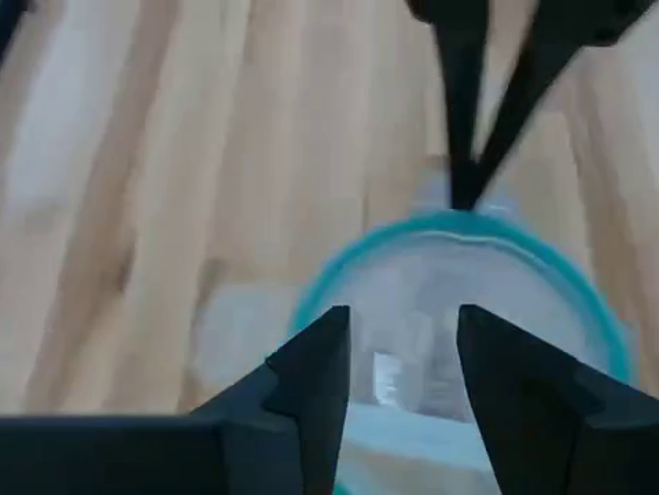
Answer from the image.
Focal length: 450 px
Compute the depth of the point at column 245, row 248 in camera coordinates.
~269 mm
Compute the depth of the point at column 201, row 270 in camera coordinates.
~268 mm
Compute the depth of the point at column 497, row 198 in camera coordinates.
~257 mm
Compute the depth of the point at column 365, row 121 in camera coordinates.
~292 mm
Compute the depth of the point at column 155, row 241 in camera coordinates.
~280 mm
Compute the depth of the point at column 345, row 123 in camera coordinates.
~294 mm
